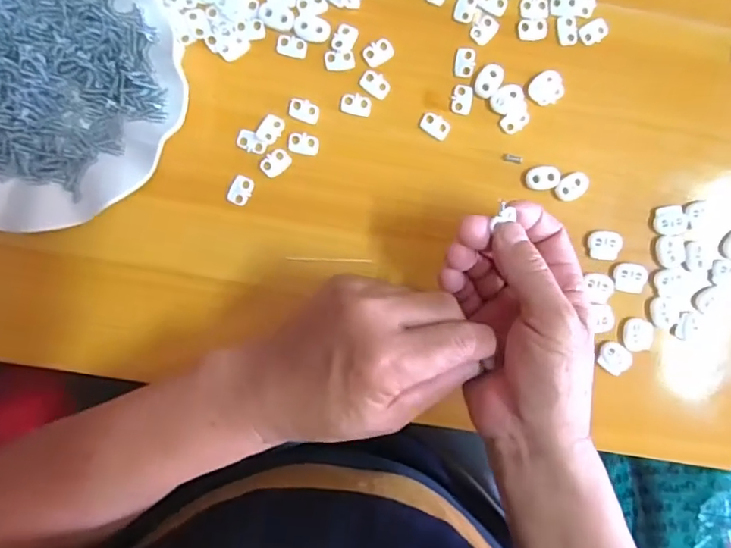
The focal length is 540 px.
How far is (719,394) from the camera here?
0.366 m

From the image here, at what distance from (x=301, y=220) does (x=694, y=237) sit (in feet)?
0.871

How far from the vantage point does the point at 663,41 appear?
0.342m

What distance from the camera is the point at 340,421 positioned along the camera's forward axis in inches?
10.44

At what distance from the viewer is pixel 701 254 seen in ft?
1.131

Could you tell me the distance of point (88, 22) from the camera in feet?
1.150

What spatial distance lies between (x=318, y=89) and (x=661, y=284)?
0.264 m

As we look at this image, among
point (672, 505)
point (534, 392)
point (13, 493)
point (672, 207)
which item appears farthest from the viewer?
point (672, 505)

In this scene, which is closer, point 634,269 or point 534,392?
point 534,392

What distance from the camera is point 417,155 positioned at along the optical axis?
0.359 m

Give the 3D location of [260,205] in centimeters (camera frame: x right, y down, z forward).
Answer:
(-6.7, -4.5, 36.8)

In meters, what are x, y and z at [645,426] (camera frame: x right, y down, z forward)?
(0.223, 0.121, 0.408)

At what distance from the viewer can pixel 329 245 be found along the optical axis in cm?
36.6

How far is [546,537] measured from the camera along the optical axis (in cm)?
28.4

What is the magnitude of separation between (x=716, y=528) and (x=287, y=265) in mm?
585

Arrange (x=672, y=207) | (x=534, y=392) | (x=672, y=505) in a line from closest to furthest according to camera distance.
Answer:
(x=534, y=392) → (x=672, y=207) → (x=672, y=505)

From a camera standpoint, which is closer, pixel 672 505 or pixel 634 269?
pixel 634 269

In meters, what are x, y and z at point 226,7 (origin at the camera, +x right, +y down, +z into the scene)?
(-0.086, -0.169, 0.356)

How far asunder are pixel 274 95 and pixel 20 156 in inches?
6.16

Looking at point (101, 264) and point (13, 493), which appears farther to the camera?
point (101, 264)

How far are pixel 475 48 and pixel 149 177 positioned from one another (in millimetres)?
222

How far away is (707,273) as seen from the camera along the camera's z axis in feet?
1.127

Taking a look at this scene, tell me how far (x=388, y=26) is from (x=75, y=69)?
193mm
